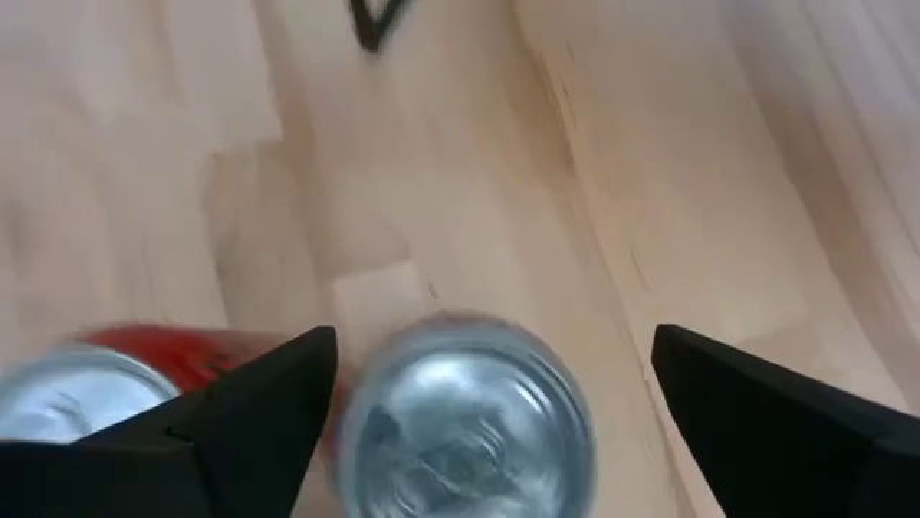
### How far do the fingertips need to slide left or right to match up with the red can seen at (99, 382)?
8.5cm to the left, roughly.

